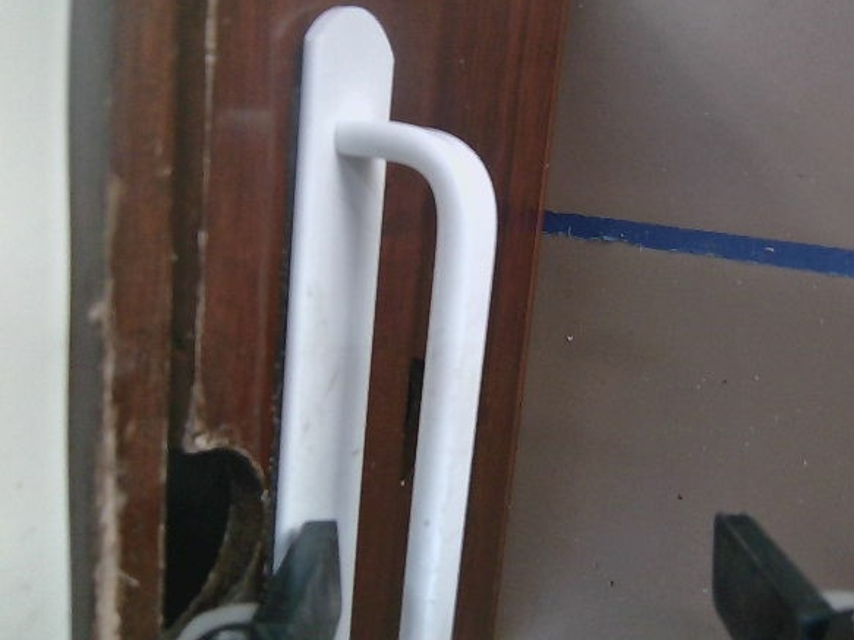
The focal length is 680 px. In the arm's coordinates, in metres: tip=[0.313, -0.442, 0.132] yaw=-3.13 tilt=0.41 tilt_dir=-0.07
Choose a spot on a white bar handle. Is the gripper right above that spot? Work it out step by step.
White bar handle: at (454, 375)
Spot straight below the gripper: (629, 409)
Gap right in the image ≈ -0.007 m
Gap up in the image ≈ 0.041 m
Image right, in the arm's axes = (cos(yaw), sin(yaw)) = (cos(-3.13), sin(-3.13)) = (-1.000, -0.012)
Image up, in the arm's axes = (-sin(yaw), cos(yaw)) = (0.012, -1.000)
Move = gap right × image right + gap up × image up = -0.007 × (-1.000, -0.012) + 0.041 × (0.012, -1.000) = (0.007, -0.041) m
New position = tip + move = (0.313, -0.442) + (0.007, -0.041) = (0.320, -0.483) m
Distance to move = √(0.007² + (-0.041)²) = 0.042 m
Lined up (within 0.02 m)? 0.042 ≥ 0.02, so no
